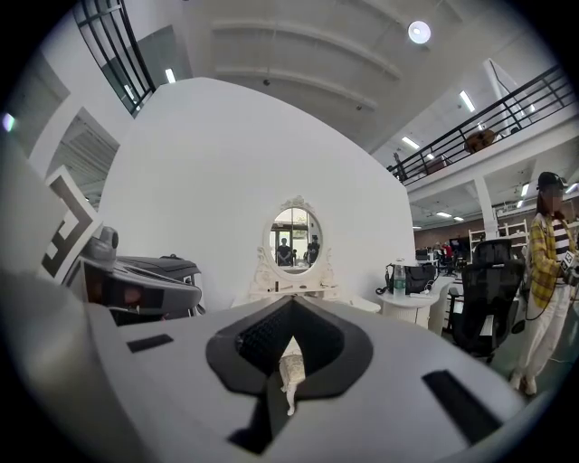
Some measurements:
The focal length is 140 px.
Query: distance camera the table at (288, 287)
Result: About 40.4 in.
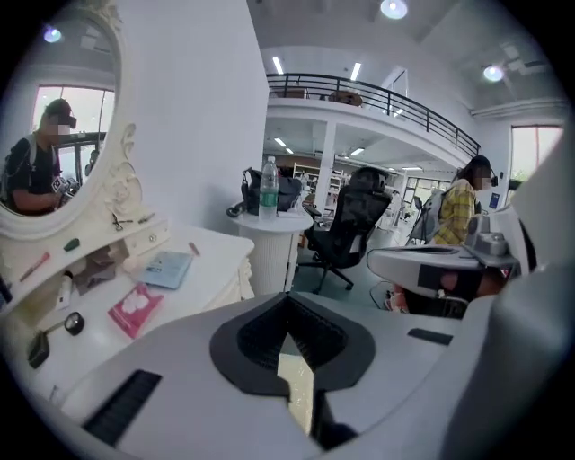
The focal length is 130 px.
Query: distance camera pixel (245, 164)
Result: About 46.3 in.
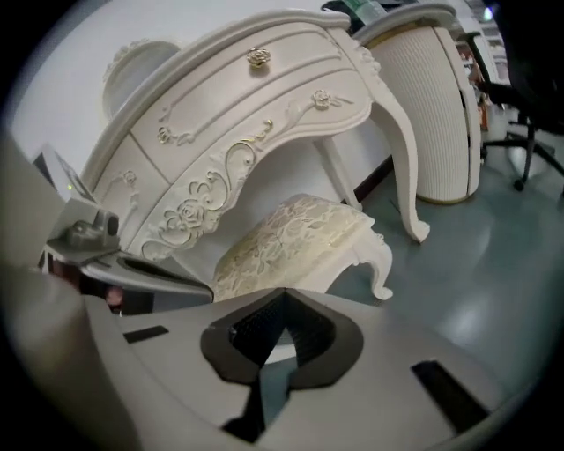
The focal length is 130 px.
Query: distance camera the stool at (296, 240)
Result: About 8.4 in.
